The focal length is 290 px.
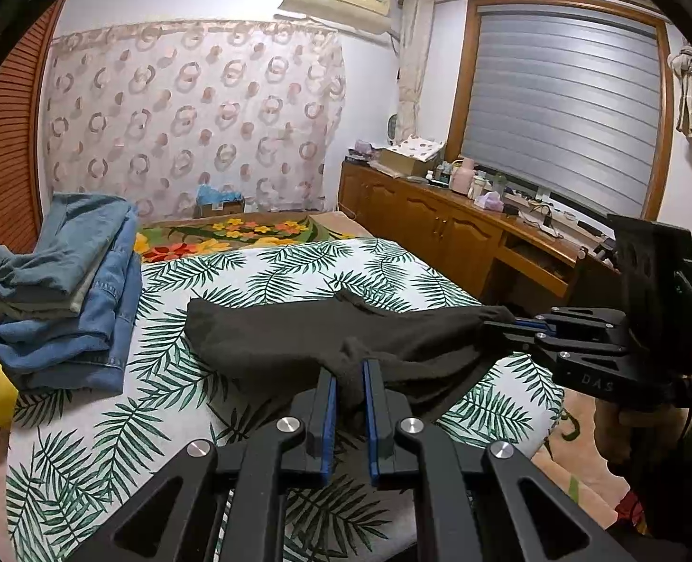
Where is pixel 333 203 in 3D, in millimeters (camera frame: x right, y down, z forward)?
(-101, -612, 2266)

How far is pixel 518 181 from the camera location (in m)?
1.488

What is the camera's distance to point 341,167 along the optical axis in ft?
7.081

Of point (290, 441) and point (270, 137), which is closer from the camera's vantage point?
point (290, 441)

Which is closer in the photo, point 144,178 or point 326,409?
point 326,409

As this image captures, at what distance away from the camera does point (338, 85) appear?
1790 millimetres

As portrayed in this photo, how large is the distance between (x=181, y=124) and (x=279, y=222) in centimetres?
100.6

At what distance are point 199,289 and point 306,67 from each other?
1950 mm

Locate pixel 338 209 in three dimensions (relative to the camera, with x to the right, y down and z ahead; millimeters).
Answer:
(-61, -565, 2298)

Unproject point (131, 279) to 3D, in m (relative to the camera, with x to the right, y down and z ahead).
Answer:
(-0.269, -0.007, 0.298)

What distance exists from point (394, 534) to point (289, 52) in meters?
2.231

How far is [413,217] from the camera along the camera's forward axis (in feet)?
5.515

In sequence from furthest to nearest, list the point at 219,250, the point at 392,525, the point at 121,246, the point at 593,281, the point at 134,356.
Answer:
the point at 219,250 > the point at 593,281 > the point at 121,246 > the point at 134,356 > the point at 392,525

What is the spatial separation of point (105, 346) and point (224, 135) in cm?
184.3

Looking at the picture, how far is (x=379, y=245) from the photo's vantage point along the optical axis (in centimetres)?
57.9

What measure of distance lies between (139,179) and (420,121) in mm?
1963

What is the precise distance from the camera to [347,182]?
214.6 centimetres

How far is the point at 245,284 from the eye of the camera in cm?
38.3

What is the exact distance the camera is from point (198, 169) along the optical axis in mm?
1649

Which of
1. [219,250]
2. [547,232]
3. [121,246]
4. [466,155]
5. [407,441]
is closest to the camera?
[407,441]

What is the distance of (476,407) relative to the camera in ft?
0.825

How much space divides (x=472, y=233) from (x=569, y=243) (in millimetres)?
549

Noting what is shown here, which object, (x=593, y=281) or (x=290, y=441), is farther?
(x=593, y=281)
